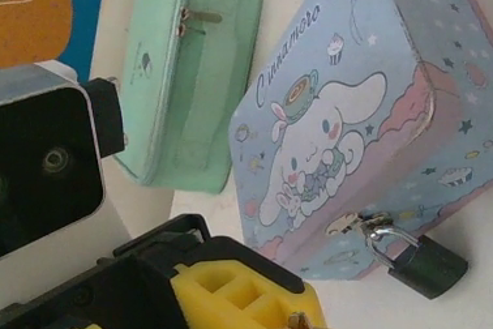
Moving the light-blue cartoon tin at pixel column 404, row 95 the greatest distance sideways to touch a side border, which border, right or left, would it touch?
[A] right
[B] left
B
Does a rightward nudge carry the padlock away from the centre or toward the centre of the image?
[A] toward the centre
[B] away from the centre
B
